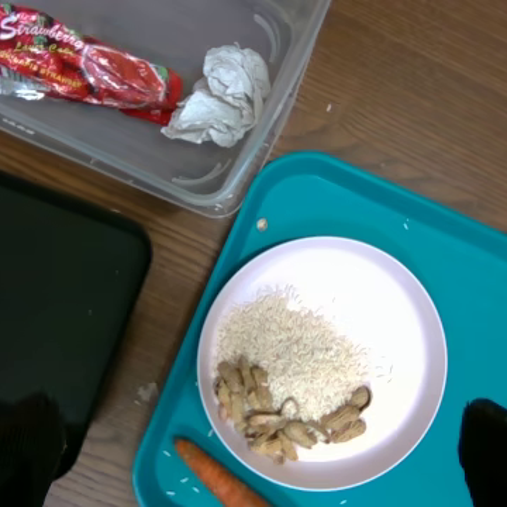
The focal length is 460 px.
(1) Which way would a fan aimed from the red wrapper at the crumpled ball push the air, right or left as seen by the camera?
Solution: right
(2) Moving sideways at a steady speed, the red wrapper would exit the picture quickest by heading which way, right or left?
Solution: left
